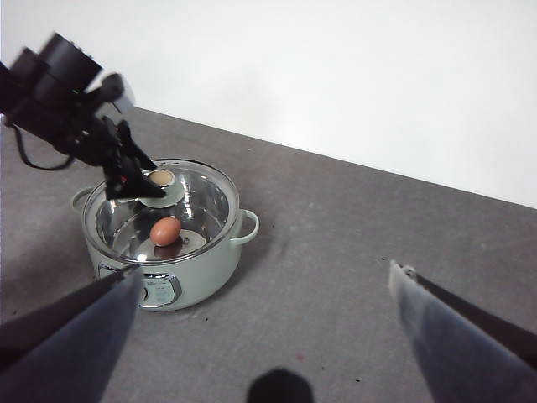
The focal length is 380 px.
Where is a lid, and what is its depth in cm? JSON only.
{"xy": [118, 226], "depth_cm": 64.4}
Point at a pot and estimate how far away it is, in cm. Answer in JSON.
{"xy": [185, 272], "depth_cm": 53.9}
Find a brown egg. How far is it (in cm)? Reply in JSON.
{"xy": [164, 232], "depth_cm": 62.2}
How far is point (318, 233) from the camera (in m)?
0.755
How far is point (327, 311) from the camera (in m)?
0.630
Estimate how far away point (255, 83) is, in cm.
90.4
